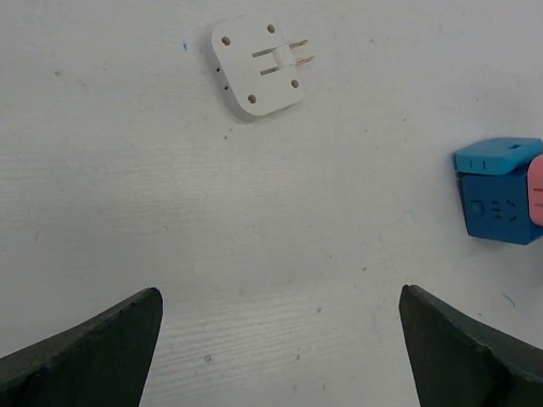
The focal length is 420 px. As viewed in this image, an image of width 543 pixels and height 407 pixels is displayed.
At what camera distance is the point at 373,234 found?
32.8 centimetres

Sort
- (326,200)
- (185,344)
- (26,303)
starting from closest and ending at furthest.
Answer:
(26,303) → (185,344) → (326,200)

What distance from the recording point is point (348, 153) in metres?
0.325

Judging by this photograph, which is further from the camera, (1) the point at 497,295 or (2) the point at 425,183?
(1) the point at 497,295

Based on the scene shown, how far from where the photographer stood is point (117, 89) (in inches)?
10.20

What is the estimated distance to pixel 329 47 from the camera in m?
0.328

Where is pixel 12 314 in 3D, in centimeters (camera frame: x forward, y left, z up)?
(22.5, 13.5, -5.8)

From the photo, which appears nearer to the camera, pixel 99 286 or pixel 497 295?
pixel 99 286

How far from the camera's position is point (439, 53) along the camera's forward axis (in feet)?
1.247

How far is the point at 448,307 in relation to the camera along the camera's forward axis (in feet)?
0.364

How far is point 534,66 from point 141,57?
416 millimetres

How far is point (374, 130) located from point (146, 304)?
0.844 feet

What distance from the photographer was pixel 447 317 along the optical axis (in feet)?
0.345

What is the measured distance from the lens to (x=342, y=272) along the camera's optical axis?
0.312 meters

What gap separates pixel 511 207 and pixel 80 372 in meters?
0.340

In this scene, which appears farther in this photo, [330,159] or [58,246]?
[330,159]

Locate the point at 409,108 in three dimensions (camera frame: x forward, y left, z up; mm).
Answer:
(358, -120, 82)

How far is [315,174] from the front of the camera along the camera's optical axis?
1.020ft

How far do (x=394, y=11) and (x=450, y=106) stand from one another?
0.324ft

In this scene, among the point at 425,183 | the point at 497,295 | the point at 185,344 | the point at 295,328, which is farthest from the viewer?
the point at 497,295

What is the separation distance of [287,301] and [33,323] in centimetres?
15.2

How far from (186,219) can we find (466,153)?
0.249 m

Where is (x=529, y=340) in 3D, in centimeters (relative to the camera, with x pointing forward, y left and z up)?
(39.9, -26.4, -13.9)
